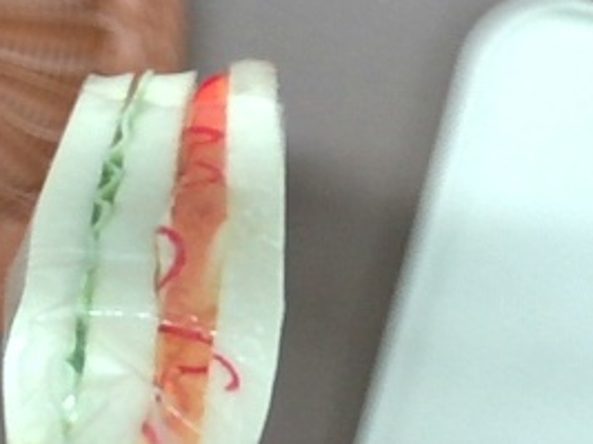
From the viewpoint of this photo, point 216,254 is 5.7 in away.
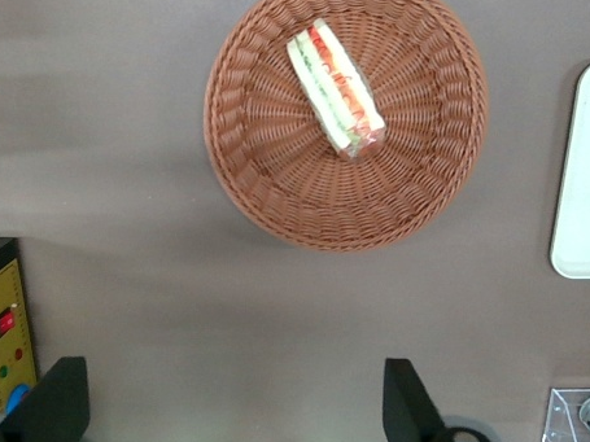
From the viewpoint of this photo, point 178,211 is 23.9 in away.
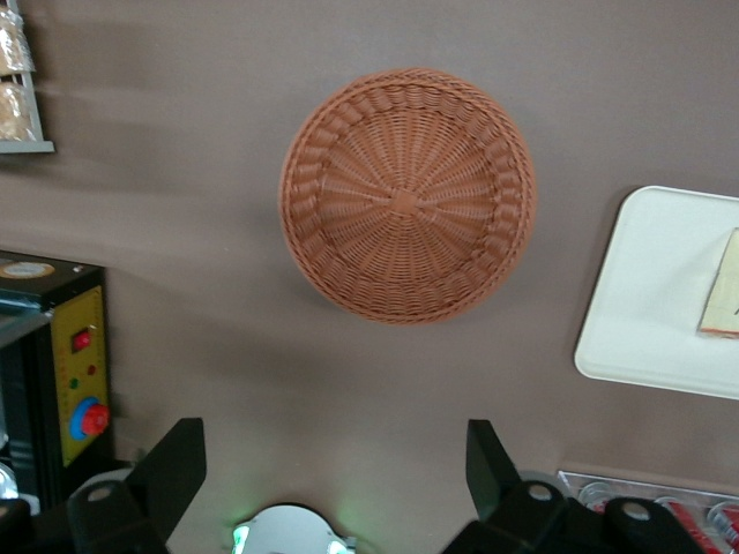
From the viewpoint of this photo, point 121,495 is 4.1 in away.
